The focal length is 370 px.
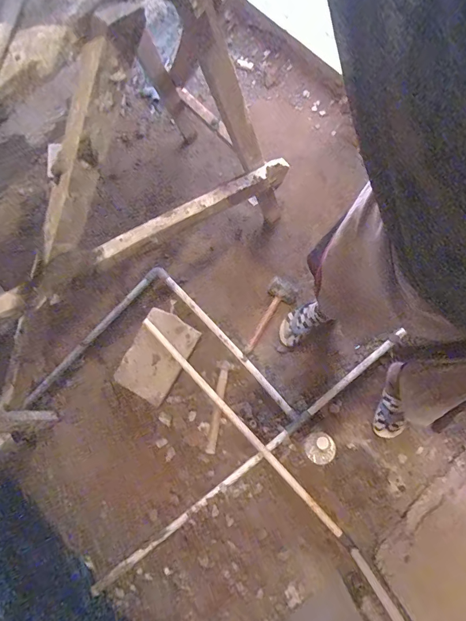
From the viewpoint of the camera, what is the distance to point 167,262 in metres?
1.418

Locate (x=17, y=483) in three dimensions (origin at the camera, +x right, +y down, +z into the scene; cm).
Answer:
(-70.0, 56.0, 119.1)

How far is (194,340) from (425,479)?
35.33 inches

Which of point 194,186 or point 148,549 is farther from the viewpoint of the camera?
point 194,186

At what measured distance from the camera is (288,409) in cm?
130.5

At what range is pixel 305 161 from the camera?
146.4 cm

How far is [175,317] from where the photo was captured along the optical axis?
1.336 meters

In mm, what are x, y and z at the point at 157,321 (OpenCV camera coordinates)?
(-272, 38, 1316)

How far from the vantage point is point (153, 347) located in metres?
1.327

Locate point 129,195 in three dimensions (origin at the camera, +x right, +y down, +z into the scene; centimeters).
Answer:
(-40.4, -44.9, 143.4)

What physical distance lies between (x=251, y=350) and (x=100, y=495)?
2.353 ft

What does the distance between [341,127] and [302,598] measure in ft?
5.568

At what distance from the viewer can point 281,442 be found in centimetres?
127.2

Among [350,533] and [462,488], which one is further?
[350,533]

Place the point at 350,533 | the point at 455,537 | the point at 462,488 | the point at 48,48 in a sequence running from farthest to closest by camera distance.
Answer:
the point at 350,533 > the point at 462,488 > the point at 455,537 > the point at 48,48

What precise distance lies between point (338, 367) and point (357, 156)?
79.0 cm

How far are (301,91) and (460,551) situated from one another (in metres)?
1.643

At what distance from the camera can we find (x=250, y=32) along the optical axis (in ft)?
5.066

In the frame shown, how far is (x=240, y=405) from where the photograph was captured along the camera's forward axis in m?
1.315

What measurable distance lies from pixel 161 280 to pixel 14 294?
0.666 metres

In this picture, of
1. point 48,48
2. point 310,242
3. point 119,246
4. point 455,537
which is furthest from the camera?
point 310,242

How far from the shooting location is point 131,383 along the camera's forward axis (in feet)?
4.422
